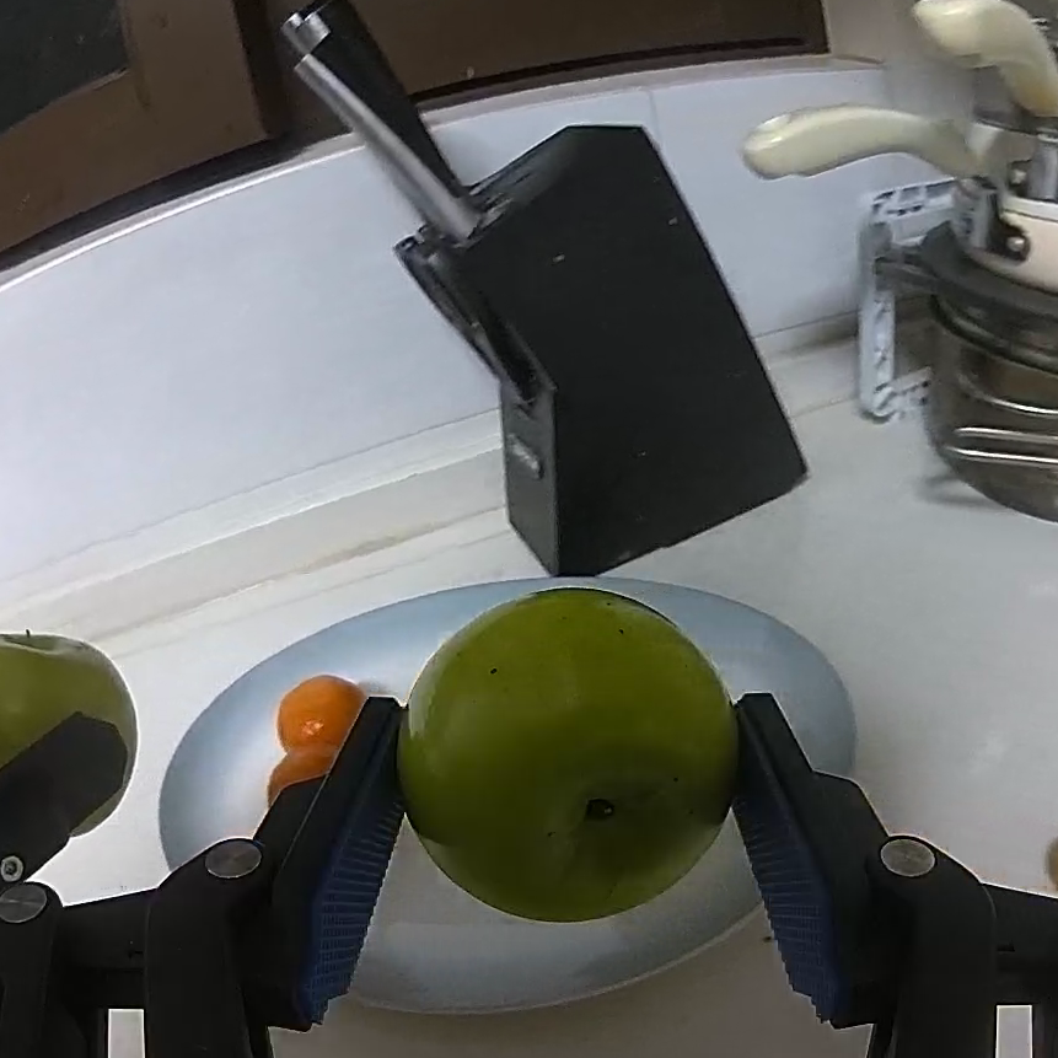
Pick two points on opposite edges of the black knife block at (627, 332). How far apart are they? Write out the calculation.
Real size ≈ 12.5 cm
Edges: (502, 389), (727, 288)
Apparent size = √((727 - 502)² + (389 - 288)²) = 247 px
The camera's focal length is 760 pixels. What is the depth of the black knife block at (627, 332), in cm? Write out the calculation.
Depth = focal length × real size / apparent size = 760 × 12.5 / 247 = 38.5 cm
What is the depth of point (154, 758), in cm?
36.0
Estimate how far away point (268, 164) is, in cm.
39.1
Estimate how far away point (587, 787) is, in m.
0.10
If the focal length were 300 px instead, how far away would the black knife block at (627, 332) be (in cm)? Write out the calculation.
Depth = focal length × real size / apparent size = 300 × 12.5 / 247 = 15.2 cm
